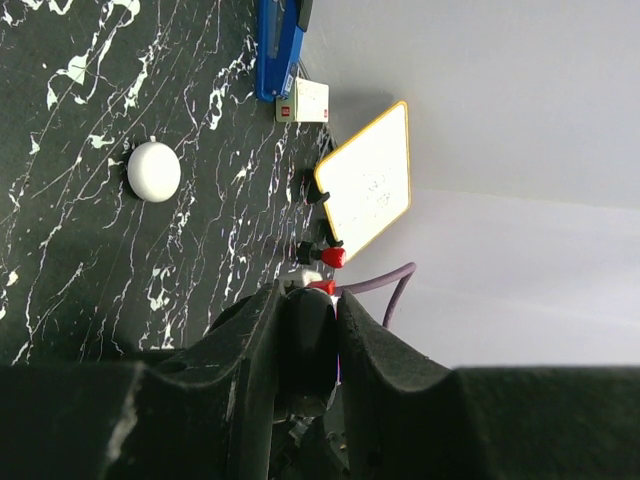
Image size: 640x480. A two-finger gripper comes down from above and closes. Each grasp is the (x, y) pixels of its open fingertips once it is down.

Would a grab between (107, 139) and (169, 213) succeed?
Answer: Yes

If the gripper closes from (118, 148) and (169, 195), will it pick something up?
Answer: Yes

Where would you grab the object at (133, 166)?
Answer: [[146, 214], [147, 128]]

